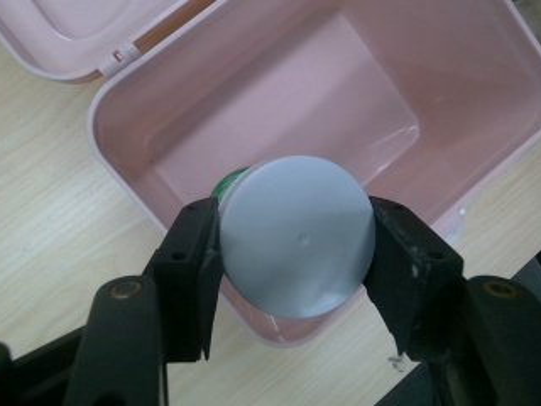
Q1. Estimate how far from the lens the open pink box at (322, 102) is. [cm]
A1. It's roughly 31.1 centimetres from the lens.

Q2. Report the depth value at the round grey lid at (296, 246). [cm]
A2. Somewhere near 8.8 centimetres.

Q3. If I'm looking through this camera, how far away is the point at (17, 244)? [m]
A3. 0.274 metres from the camera.

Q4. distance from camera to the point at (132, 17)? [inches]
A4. Roughly 7.1 inches from the viewpoint.

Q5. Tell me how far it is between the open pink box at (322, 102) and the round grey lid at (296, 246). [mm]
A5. ~246 millimetres

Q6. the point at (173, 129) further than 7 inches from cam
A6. yes

